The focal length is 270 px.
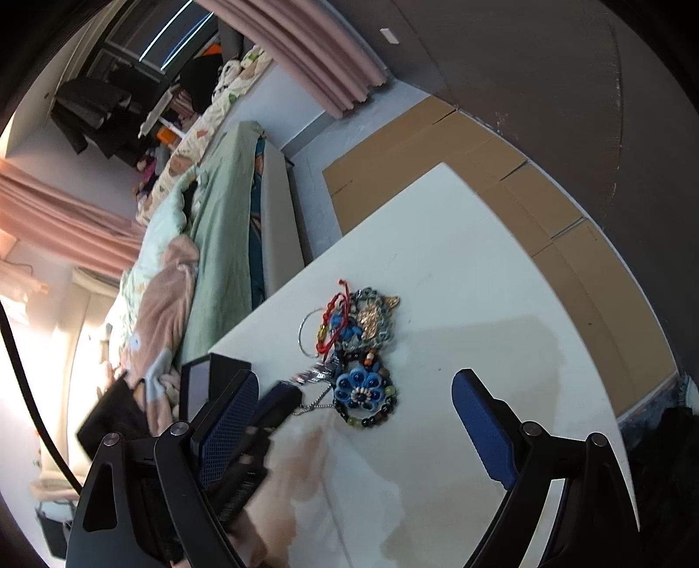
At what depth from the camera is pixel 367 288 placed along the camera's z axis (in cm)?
23.9

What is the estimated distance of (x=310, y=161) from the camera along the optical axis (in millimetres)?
1386

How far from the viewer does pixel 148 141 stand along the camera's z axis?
4.881 ft

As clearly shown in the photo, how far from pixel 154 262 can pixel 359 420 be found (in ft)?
3.001

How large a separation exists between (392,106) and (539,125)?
92.1 cm

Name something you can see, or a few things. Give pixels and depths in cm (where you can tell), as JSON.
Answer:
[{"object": "floor", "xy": [568, 227], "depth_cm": 50.3}, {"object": "blue flower bracelet", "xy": [362, 388]}]

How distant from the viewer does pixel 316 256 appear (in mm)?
1039

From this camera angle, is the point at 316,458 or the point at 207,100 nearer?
the point at 316,458

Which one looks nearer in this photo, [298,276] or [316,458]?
[316,458]

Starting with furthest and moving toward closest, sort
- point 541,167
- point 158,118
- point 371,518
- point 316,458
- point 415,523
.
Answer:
point 158,118, point 541,167, point 316,458, point 371,518, point 415,523

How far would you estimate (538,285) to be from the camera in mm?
154

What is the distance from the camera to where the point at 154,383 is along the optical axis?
0.412m

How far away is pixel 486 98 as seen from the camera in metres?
0.580

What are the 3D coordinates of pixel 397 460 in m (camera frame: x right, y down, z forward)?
(0.033, 0.122, 0.178)

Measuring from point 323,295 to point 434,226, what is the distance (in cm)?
13.4

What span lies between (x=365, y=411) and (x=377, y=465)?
0.154ft

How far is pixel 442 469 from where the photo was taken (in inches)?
6.13

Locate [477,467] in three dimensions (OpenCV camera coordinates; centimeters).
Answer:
(8.3, 11.2, 14.1)
